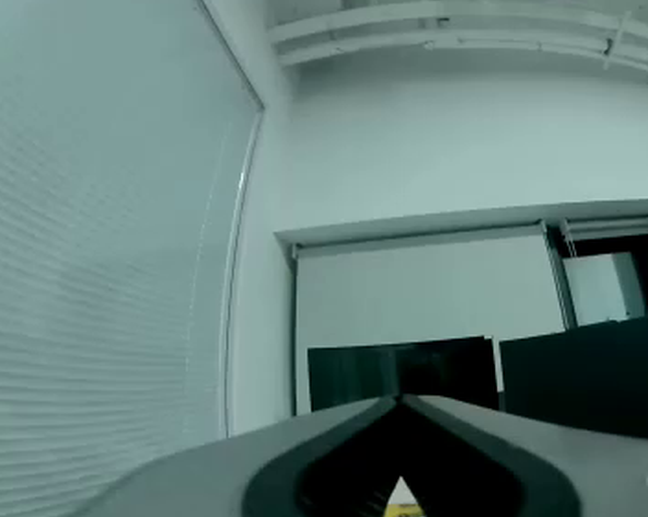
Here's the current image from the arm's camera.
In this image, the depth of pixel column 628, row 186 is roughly 834 mm.
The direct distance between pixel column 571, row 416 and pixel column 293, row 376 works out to 1160 mm.
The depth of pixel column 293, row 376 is 1317 mm.
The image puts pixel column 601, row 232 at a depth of 983 mm.
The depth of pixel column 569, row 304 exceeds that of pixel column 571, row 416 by 541 mm.
